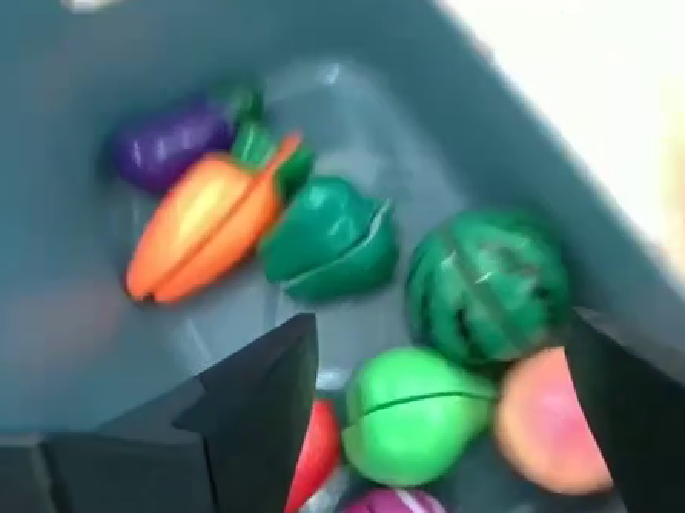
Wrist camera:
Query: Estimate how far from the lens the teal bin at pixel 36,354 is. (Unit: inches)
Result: 6 in.
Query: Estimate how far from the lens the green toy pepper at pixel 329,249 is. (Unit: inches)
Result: 8 in.
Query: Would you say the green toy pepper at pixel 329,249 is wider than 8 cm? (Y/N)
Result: N.
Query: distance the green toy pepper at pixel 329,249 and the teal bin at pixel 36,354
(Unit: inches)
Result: 4 in.
